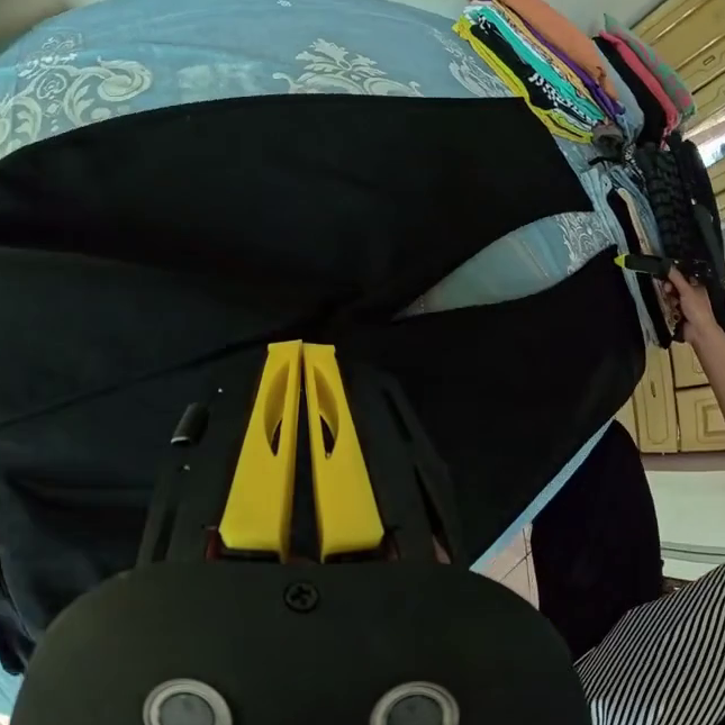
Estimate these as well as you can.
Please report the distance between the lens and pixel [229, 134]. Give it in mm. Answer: Maybe 289 millimeters.
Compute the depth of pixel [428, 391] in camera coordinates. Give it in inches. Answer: I'd say 13.2 inches.
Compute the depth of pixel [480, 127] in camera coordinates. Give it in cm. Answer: I'd say 49.7 centimeters.
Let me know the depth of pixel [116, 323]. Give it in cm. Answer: Pixel [116, 323] sits about 21.1 centimeters away.
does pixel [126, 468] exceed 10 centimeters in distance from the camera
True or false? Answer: true
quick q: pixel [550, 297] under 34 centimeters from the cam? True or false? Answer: false
